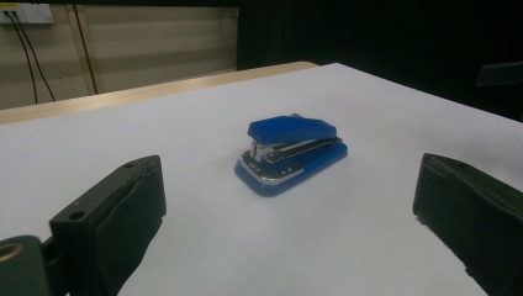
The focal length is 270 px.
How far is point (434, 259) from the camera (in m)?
0.21
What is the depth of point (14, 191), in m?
0.22
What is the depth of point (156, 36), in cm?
142.6
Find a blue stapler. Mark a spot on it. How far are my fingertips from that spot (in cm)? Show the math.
Where the fingertips would meet: pixel (284, 165), depth ~ 11.4 cm
Blue stapler: pixel (296, 146), depth ~ 27.7 cm
Forward = object depth - fingertip depth = 27.7 - 11.4 = 16.3 cm
Right of the fingertips ~ 2.6 cm
Down from the fingertips ~ -0.9 cm
Total distance = sqrt(forward**2 + right**2 + down**2) = sqrt(16.3**2 + 2.6**2 + (-0.9)**2) = 16.5 cm
